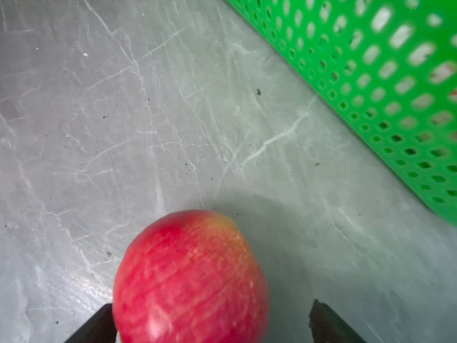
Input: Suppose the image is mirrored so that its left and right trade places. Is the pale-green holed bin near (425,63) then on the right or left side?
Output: left
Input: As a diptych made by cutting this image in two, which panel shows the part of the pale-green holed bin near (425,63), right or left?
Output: right
